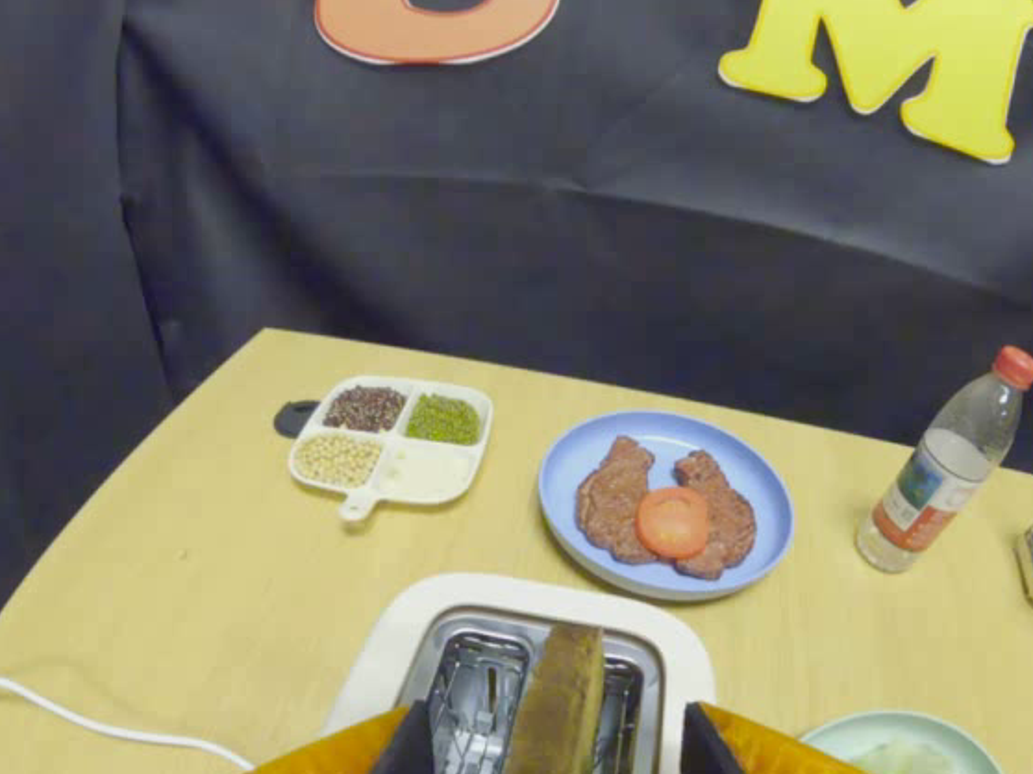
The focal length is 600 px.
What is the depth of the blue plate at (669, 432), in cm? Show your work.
True size ≈ 20.0 cm
Edge pixels: (543, 466), (786, 546)
Size in the image = √((786 − 543)² + (546 − 466)²) = 256 px
Distance = focal length × true size / size in the image = 600 × 20.0 / 256 = 46.9 cm
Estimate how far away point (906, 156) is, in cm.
49.3
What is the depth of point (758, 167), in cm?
53.4
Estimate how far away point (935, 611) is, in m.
0.412
